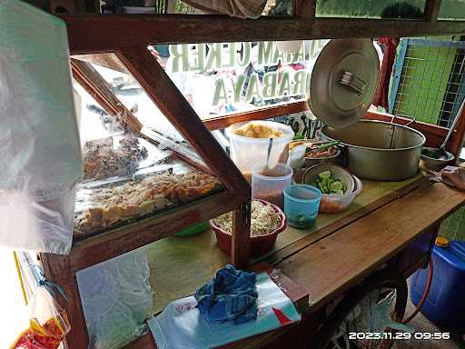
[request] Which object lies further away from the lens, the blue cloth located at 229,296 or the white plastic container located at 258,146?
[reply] I'd go with the white plastic container.
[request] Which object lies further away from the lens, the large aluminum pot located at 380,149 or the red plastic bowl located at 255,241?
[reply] I'd go with the large aluminum pot.
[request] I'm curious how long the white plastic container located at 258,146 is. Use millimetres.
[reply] close to 221 millimetres
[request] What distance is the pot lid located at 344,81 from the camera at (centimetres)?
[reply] Around 162.7 centimetres.
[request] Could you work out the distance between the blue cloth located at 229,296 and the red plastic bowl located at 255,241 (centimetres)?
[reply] My estimate is 23.5 centimetres.
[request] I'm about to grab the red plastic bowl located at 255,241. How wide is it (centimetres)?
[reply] Roughly 19.5 centimetres.
